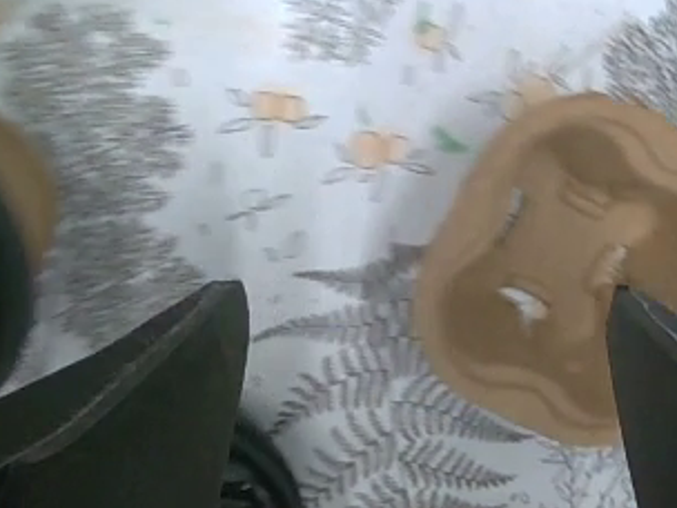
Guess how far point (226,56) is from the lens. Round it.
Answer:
0.28 metres or so.
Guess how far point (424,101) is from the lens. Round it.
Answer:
0.29 metres or so.
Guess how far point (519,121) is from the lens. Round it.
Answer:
0.25 metres or so.
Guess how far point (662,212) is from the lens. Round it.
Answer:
0.29 metres or so.
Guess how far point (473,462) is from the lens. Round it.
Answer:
0.33 metres or so.
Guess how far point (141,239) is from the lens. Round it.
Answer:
0.30 metres or so.
